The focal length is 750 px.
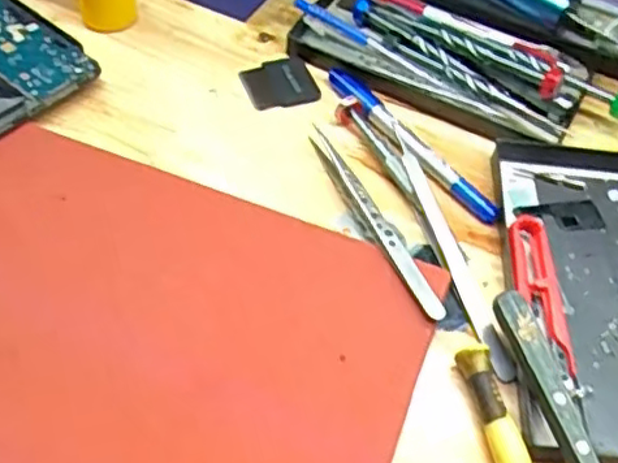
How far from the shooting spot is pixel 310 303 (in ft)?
1.117

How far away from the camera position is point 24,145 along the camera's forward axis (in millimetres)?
384

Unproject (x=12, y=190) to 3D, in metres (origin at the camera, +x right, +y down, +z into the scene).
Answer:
(-0.144, -0.020, 0.363)

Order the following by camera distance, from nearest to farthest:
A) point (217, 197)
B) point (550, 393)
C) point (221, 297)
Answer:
point (550, 393), point (221, 297), point (217, 197)

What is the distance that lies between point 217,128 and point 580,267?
7.98 inches

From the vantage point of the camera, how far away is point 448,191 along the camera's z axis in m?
0.389

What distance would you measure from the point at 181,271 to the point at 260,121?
0.116 m

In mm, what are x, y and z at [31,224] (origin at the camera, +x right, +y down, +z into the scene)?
(-131, -3, 354)

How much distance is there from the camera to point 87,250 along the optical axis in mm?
345

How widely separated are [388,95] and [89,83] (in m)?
0.171

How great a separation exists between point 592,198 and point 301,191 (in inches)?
6.07

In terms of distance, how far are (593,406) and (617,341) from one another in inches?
1.47

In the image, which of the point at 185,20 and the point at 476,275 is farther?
the point at 185,20

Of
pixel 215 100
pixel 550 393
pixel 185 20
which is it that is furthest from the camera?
pixel 185 20

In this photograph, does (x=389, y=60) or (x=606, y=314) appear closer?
(x=606, y=314)

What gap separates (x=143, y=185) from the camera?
37.4cm

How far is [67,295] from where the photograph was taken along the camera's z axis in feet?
1.088

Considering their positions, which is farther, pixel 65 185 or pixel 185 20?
pixel 185 20

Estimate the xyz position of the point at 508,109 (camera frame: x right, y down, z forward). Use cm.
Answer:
(11.4, -7.0, 43.0)

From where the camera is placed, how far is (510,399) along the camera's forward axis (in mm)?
327

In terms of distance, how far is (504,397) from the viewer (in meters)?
0.324

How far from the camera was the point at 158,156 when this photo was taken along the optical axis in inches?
15.84

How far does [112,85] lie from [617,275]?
0.287m
